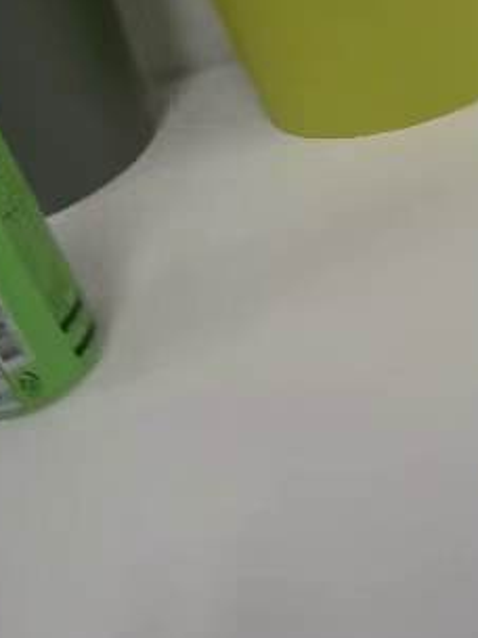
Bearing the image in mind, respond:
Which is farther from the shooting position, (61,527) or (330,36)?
(330,36)

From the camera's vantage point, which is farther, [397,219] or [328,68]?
[328,68]

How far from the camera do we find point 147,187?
0.458 m

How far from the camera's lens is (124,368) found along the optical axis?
326mm

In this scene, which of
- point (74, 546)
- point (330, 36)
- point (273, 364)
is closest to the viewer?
point (74, 546)

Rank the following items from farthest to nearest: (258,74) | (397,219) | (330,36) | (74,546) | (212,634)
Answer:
(258,74) > (330,36) > (397,219) > (74,546) > (212,634)

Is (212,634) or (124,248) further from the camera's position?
(124,248)

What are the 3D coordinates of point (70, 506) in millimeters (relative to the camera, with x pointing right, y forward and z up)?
(-55, 274, -61)

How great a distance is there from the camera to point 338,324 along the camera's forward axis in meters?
0.304

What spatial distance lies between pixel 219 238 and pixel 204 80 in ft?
0.764

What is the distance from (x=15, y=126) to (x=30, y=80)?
27mm

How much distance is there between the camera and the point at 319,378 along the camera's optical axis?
0.931ft

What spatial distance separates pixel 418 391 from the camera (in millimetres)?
264

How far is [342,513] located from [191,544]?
0.045m

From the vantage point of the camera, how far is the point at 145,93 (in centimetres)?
51.9

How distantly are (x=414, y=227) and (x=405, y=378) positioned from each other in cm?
9.0

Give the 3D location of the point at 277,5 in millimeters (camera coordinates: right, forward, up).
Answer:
(19, 389, 153)

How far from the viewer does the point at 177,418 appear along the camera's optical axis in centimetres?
29.1

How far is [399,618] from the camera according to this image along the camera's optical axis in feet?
0.677

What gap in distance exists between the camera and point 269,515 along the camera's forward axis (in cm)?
24.4

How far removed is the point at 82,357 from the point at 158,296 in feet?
0.170

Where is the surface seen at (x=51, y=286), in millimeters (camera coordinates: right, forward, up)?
(-70, 305, 12)

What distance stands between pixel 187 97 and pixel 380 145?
19.8 centimetres
